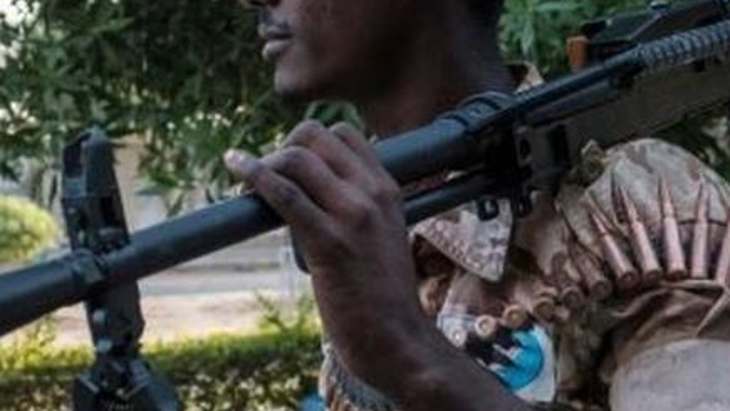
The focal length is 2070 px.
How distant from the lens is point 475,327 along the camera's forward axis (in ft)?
5.55

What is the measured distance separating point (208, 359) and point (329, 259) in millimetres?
9838

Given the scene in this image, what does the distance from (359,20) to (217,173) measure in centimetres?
351

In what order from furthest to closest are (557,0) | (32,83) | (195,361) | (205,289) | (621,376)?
(205,289) → (195,361) → (32,83) → (557,0) → (621,376)

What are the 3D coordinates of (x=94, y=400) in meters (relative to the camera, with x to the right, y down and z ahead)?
(-0.19, 0.14, 1.50)

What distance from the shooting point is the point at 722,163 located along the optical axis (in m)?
5.06

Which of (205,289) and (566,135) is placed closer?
(566,135)

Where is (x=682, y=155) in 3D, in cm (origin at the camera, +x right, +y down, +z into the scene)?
(27, -4, 175)

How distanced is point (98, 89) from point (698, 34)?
370cm

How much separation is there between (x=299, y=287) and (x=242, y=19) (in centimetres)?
1117

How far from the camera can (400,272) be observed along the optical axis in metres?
1.34

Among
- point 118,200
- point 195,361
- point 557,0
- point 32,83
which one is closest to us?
point 118,200

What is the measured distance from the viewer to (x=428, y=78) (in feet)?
5.89

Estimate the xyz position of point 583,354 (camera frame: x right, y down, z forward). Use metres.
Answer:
(0.17, 0.12, 1.65)

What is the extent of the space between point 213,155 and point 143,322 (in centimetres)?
379

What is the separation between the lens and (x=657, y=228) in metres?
1.64

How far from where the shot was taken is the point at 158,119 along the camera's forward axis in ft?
17.9

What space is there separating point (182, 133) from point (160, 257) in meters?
4.11

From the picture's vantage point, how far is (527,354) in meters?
1.65

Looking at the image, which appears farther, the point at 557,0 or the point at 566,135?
the point at 557,0

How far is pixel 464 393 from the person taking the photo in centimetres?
137

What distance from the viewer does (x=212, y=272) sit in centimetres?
2813

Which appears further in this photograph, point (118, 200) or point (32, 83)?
point (32, 83)
